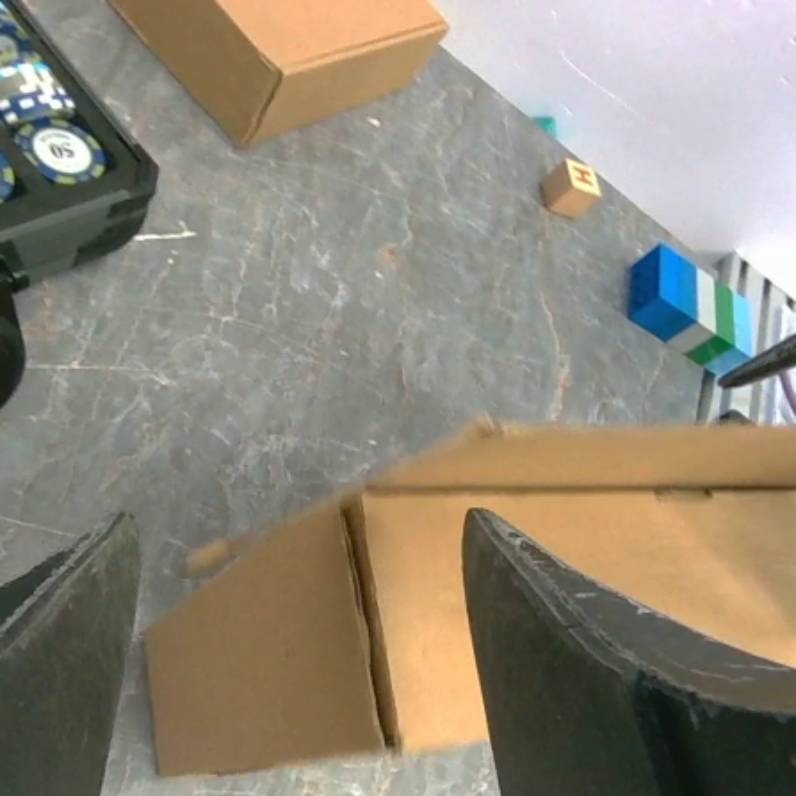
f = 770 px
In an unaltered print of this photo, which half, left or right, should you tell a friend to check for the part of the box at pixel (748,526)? right
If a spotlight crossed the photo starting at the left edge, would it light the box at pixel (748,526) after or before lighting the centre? after
